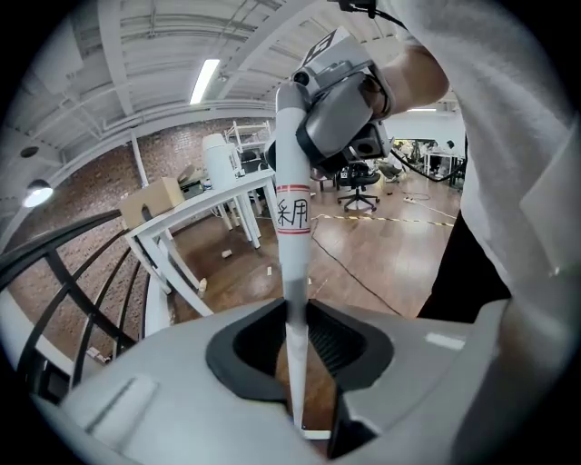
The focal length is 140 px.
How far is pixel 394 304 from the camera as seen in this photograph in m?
0.675

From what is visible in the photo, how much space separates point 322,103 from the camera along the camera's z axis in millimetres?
71

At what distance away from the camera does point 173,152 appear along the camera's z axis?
7.612 ft

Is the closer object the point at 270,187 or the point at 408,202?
the point at 270,187

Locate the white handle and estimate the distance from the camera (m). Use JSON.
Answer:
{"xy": [293, 237], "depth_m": 0.096}

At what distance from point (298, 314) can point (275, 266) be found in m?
1.181

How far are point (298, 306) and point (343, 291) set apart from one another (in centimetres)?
91.3

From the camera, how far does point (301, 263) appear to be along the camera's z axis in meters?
0.099

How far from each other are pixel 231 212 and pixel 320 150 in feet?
8.003

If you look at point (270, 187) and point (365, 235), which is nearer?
point (270, 187)

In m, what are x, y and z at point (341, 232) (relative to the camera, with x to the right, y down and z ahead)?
(0.553, 0.027, 1.521)

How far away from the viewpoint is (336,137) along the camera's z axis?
0.079 metres

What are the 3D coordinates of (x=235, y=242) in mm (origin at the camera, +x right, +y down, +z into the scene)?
(-794, 182, 1800)

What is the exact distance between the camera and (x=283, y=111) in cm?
7.5

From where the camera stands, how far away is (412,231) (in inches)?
48.34

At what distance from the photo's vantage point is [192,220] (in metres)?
3.089

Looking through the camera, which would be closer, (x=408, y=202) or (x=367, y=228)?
(x=367, y=228)

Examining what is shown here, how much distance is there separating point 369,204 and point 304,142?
7.677ft
